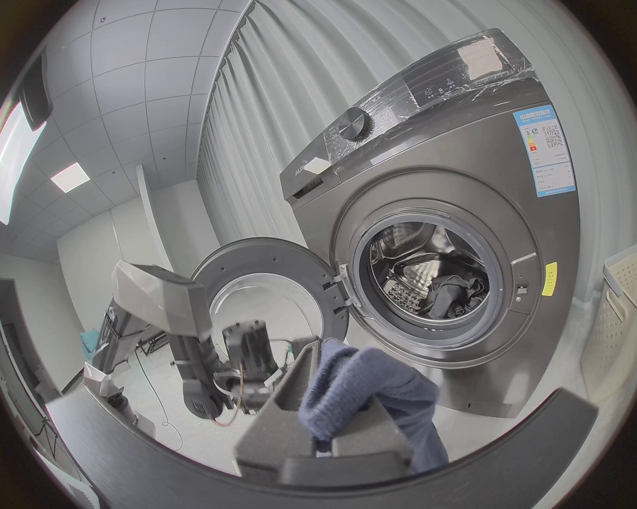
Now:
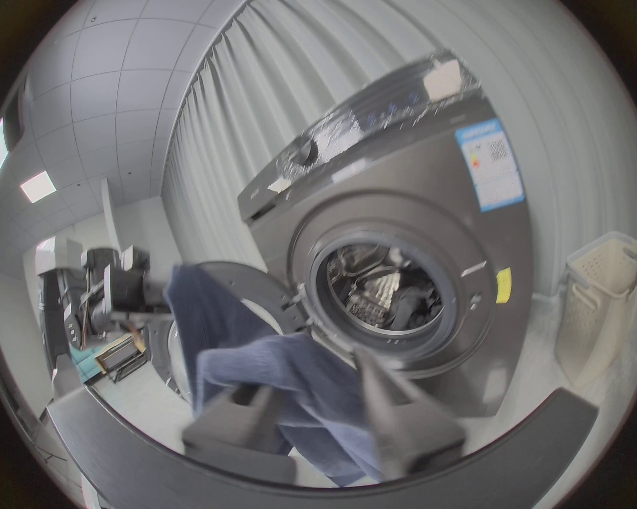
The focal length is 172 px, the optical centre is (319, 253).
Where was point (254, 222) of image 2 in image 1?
[298, 200]
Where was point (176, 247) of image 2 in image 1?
[212, 228]
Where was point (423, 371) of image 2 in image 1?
[458, 362]
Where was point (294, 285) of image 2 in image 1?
[335, 265]
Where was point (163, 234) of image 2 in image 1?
[199, 216]
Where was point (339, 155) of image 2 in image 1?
[394, 129]
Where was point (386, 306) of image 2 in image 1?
[423, 294]
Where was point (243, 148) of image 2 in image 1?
[279, 129]
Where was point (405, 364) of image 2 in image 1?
[441, 353]
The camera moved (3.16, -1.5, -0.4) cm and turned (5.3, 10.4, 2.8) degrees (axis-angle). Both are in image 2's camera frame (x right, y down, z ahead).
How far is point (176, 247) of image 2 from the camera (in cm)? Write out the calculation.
Same point in image 1: (212, 228)
Lens distortion: too large to triangulate
Estimated depth ≈ 353.0 cm
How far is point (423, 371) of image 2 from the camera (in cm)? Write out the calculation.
Same point in image 1: (458, 362)
Lens distortion: too large to triangulate
Estimated depth ≈ 31.6 cm
